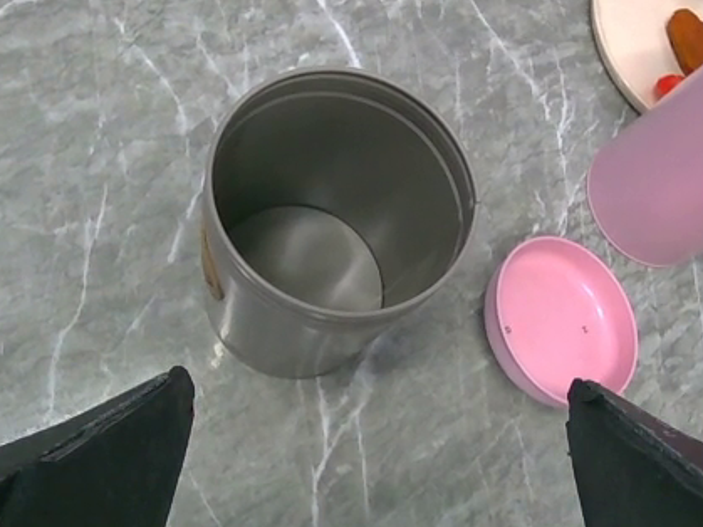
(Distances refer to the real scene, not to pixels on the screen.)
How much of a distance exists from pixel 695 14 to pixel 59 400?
53.1 centimetres

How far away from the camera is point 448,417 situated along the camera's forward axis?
396 millimetres

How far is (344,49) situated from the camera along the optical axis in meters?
0.46

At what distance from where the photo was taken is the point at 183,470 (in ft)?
1.17

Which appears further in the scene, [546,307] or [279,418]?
[546,307]

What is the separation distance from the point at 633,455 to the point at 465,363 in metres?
0.31

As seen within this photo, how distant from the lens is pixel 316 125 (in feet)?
0.99

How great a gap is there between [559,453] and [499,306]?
4.33 inches

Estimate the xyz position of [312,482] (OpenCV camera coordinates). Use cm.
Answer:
(-2.2, 12.5, 36.8)

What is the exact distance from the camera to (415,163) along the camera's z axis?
0.30 meters

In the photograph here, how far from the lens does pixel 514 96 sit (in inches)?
18.82

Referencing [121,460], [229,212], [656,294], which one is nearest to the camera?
[121,460]

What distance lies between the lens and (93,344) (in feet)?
1.20

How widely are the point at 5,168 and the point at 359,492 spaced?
0.27 m

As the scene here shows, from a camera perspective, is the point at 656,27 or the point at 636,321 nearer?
the point at 636,321

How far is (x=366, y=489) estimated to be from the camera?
373 millimetres

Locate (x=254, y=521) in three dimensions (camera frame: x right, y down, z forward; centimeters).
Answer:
(-5.3, 14.1, 35.5)

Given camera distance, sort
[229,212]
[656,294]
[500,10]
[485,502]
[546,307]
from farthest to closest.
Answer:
[500,10], [656,294], [546,307], [485,502], [229,212]

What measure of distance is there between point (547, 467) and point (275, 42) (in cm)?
32.7

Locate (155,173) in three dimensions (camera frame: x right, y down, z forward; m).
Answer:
(-0.115, -0.052, 0.403)

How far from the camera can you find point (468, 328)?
0.42m

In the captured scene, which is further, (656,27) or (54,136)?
(656,27)
